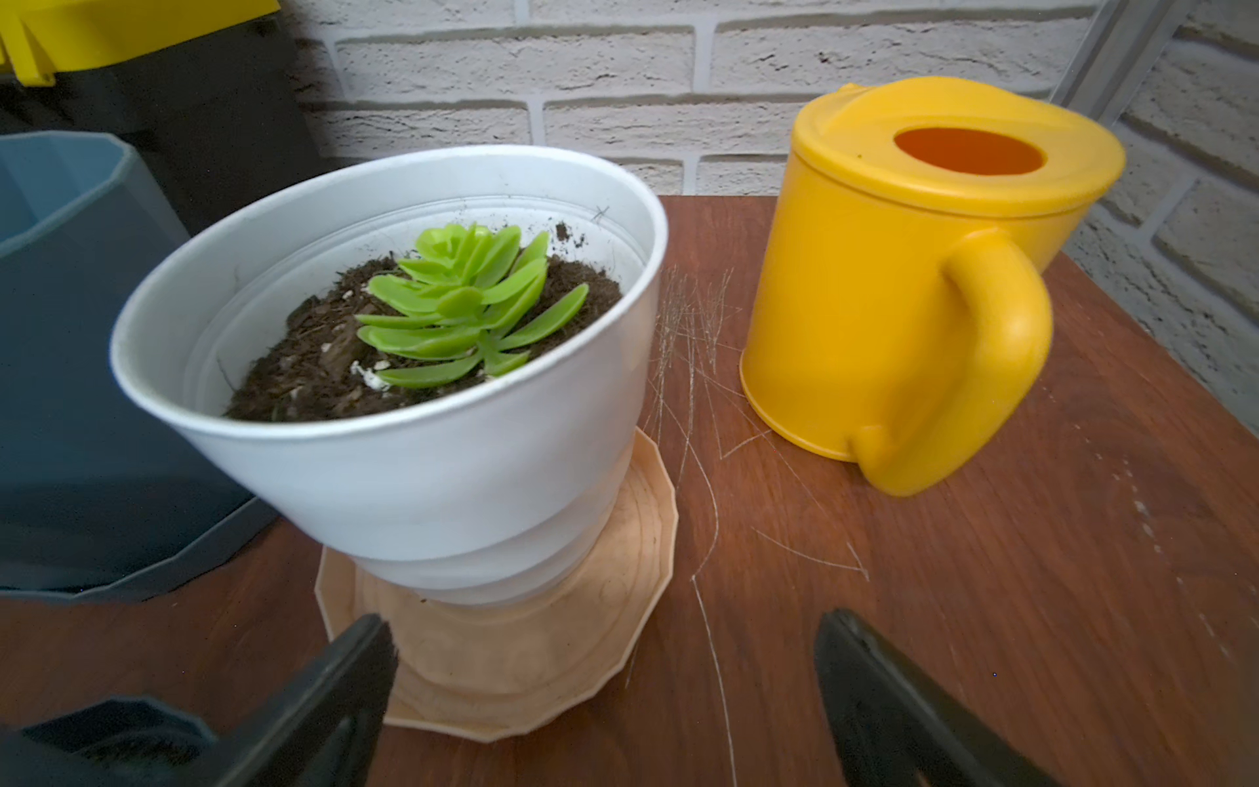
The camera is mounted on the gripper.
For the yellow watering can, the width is 0.092 m.
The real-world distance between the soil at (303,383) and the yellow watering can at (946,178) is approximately 0.187 m.
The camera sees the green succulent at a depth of 0.113 m.
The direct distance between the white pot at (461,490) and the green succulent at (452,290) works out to 0.050 m.
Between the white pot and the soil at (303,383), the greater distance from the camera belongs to the soil.
